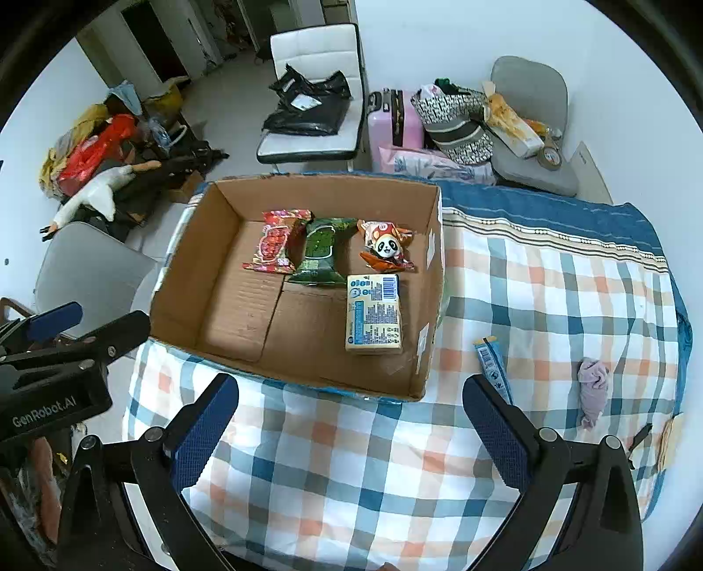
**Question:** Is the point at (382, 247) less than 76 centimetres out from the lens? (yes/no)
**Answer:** Yes

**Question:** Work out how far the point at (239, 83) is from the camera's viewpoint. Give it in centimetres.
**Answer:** About 224.8 centimetres

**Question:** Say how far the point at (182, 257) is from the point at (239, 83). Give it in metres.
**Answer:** About 3.314 metres

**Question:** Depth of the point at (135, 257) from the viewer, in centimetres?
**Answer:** About 78.4 centimetres

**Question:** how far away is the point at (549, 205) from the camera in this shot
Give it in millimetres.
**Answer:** About 390 millimetres

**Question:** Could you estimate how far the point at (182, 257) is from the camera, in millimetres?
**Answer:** About 330 millimetres

